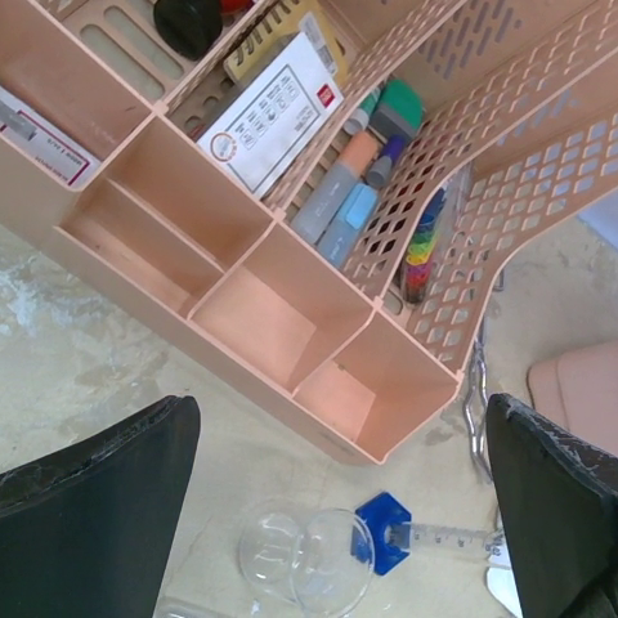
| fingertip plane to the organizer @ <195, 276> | 15.2 cm |
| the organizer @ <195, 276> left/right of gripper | left |
